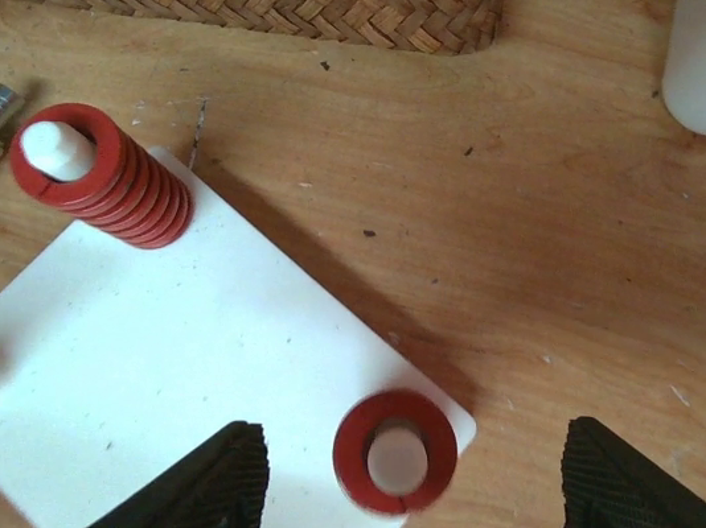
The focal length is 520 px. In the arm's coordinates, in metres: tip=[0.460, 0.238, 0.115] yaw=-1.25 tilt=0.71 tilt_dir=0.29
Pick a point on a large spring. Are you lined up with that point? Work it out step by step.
Large spring: at (395, 454)
Where the gripper would land if lowered straight down: (414, 433)
Gap right in the image: about -0.005 m
Gap up in the image: about -0.005 m
Image right, in the arm's axes = (cos(yaw), sin(yaw)) = (cos(-1.25), sin(-1.25)) = (0.315, -0.949)
Image up, in the arm's axes = (-sin(yaw), cos(yaw)) = (0.949, 0.315)
Move = gap right * image right + gap up * image up = -0.005 * (0.315, -0.949) + (-0.005) * (0.949, 0.315) = (-0.006, 0.003) m
New position = tip + move = (0.460, 0.238) + (-0.006, 0.003) = (0.454, 0.241) m
Length of the move = sqrt((-0.006)^2 + 0.003^2) = 0.007 m
Lined up (within 0.02 m)? 0.007 < 0.02, so yes
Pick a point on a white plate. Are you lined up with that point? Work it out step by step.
White plate: at (189, 375)
Where the gripper would land if lowered straight down: (414, 433)
Gap right in the image: about -0.077 m
Gap up in the image: about 0.014 m
Image right, in the arm's axes = (cos(yaw), sin(yaw)) = (cos(-1.25), sin(-1.25)) = (0.315, -0.949)
Image up, in the arm's axes = (-sin(yaw), cos(yaw)) = (0.949, 0.315)
Move = gap right * image right + gap up * image up = -0.077 * (0.315, -0.949) + 0.014 * (0.949, 0.315) = (-0.011, 0.077) m
New position = tip + move = (0.460, 0.238) + (-0.011, 0.077) = (0.449, 0.315) m
Length of the move = sqrt((-0.011)^2 + 0.077^2) = 0.078 m
Lined up (within 0.02 m)? 0.078 >= 0.02, so no
